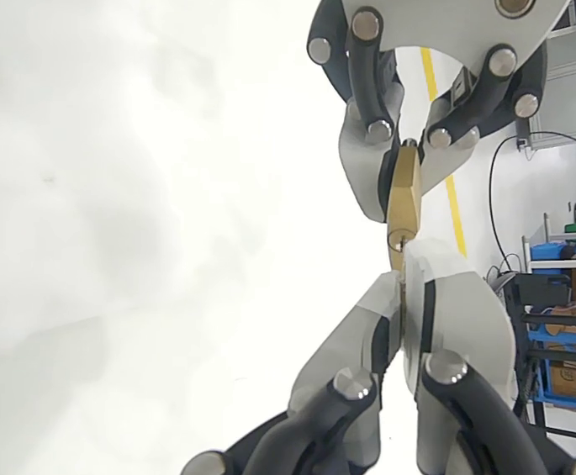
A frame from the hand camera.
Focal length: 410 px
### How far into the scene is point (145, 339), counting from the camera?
0.327 m

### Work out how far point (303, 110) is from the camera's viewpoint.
0.438 m

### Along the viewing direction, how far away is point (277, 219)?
0.411 m

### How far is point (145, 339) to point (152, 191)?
0.114 m

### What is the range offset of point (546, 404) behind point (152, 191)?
2.291 m

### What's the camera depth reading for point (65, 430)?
0.289 m

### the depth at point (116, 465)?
0.306 m

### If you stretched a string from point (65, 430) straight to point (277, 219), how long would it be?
0.240 m

